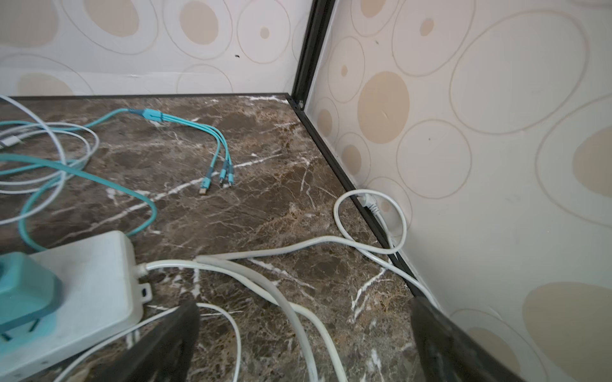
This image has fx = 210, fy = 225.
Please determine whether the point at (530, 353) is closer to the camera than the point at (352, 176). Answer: yes
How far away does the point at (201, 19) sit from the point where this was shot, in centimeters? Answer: The camera is 34.8 centimetres from the point at (201, 19).
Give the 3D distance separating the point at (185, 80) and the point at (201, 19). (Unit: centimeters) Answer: I'd say 10.1 centimetres.
